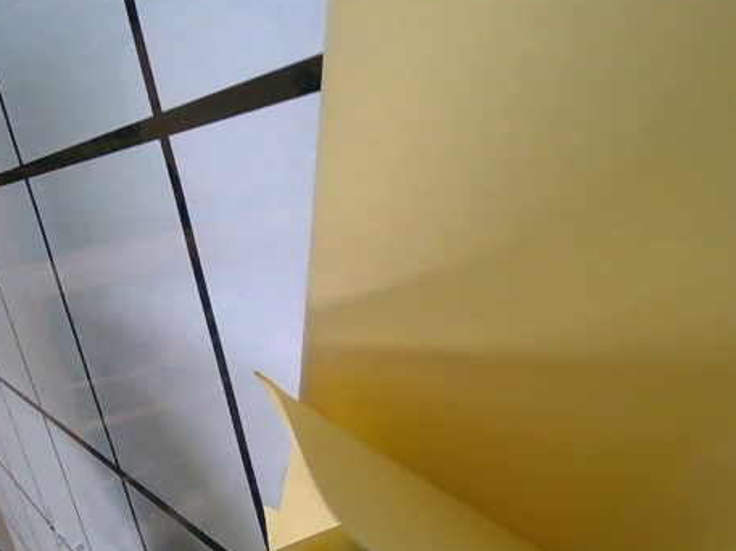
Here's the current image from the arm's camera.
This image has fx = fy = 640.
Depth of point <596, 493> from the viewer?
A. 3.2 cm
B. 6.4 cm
B

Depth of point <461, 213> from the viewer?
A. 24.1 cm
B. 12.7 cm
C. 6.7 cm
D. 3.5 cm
C

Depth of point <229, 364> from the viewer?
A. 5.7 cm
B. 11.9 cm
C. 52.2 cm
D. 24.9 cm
B

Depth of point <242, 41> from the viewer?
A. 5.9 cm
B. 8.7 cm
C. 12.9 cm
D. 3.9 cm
B

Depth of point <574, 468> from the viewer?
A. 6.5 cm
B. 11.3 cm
A

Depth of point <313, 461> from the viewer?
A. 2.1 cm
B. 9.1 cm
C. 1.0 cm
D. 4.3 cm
B

